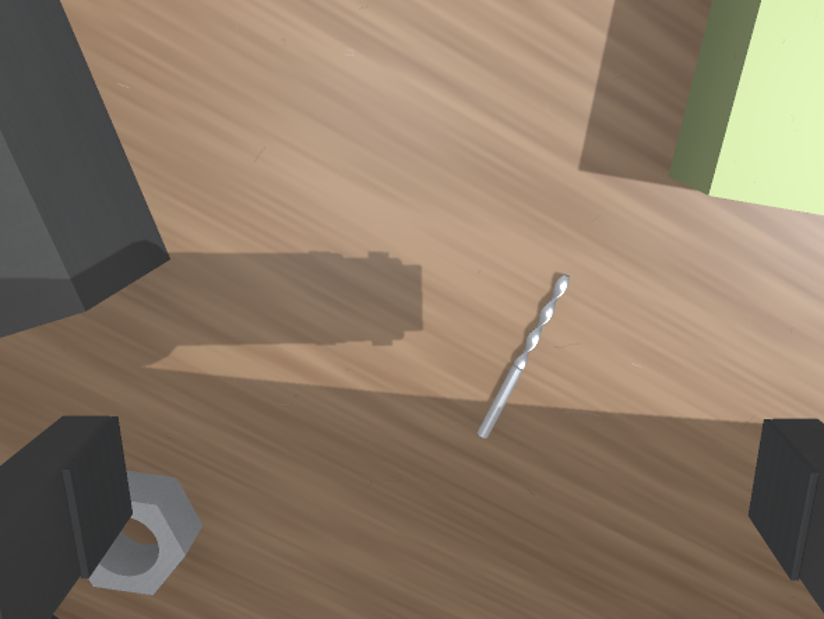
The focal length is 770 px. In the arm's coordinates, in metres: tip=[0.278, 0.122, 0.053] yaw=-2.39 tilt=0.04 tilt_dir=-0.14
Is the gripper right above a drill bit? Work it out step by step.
Drill bit: at (521, 359)
Spot straight below the gripper: (450, 302)
Gap right in the image ≈ 0.022 m
Gap up in the image ≈ -0.016 m
Image right, in the arm's axes = (cos(yaw), sin(yaw)) = (cos(-2.39), sin(-2.39)) = (-0.731, -0.683)
Image up, in the arm's axes = (-sin(yaw), cos(yaw)) = (0.683, -0.731)
Move = gap right × image right + gap up × image up = 0.022 × (-0.731, -0.683) + (-0.016) × (0.683, -0.731) = (-0.027, -0.003) m
Goal = tip + move = (0.278, 0.122) + (-0.027, -0.003) = (0.251, 0.119) m
Length of the move = √((-0.027)² + (-0.003)²) = 0.027 m
Lined up (within 0.02 m)? 0.027 ≥ 0.02, so no
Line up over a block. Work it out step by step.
Block: at (62, 179)
Spot straight below the gripper: (450, 302)
Gap right in the image ≈ -0.089 m
Gap up in the image ≈ 0.039 m
Image right, in the arm's axes = (cos(yaw), sin(yaw)) = (cos(-2.39), sin(-2.39)) = (-0.731, -0.683)
Image up, in the arm's axes = (-sin(yaw), cos(yaw)) = (0.683, -0.731)
Move = gap right × image right + gap up × image up = -0.089 × (-0.731, -0.683) + 0.039 × (0.683, -0.731) = (0.092, 0.032) m
Goal = tip + move = (0.278, 0.122) + (0.092, 0.032) = (0.370, 0.154) m
Length of the move = √(0.092² + 0.032²) = 0.097 m
Lined up before moving (within 0.02 m)? 0.097 ≥ 0.02, so no
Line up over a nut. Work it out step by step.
Nut: at (169, 527)
Spot straight below the gripper: (450, 302)
Gap right in the image ≈ -0.083 m
Gap up in the image ≈ -0.066 m
Image right, in the arm's axes = (cos(yaw), sin(yaw)) = (cos(-2.39), sin(-2.39)) = (-0.731, -0.683)
Image up, in the arm's axes = (-sin(yaw), cos(yaw)) = (0.683, -0.731)
Move = gap right × image right + gap up × image up = -0.083 × (-0.731, -0.683) + (-0.066) × (0.683, -0.731) = (0.016, 0.105) m
Goal = tip + move = (0.278, 0.122) + (0.016, 0.105) = (0.294, 0.227) m
Length of the move = √(0.016² + 0.105²) = 0.106 m
Lined up before moving (within 0.02 m)? 0.106 ≥ 0.02, so no
